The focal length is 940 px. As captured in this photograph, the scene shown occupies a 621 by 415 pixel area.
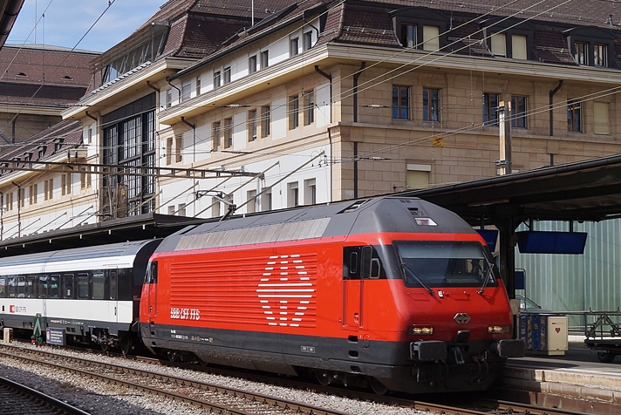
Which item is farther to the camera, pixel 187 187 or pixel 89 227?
pixel 187 187

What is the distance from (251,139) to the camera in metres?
39.8

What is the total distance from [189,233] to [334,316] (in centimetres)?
729

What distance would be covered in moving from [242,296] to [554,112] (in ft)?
79.5

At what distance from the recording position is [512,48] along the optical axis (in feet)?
126

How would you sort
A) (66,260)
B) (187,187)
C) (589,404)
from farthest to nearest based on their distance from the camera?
(187,187)
(66,260)
(589,404)

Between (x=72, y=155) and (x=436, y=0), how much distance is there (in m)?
24.7

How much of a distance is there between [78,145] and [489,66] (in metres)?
25.8

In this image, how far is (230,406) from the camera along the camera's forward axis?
49.1 feet

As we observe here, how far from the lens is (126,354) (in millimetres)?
26486

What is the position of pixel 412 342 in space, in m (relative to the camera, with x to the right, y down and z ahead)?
(1.52, 2.02, 14.21)

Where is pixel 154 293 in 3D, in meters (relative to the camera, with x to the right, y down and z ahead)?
(-3.78, 2.08, 22.69)

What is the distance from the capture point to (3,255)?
48.7m

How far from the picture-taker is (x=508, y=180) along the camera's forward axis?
17.5 meters

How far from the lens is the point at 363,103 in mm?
35305

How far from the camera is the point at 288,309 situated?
17.0 metres

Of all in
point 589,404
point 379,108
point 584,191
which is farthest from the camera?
point 379,108

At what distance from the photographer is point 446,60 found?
119 ft

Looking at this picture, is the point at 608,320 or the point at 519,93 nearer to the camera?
the point at 608,320

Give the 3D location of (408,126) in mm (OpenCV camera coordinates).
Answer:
(3707, -3053, 36230)

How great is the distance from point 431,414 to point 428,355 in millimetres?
911

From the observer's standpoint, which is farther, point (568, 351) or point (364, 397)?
point (568, 351)

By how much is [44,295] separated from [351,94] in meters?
13.1
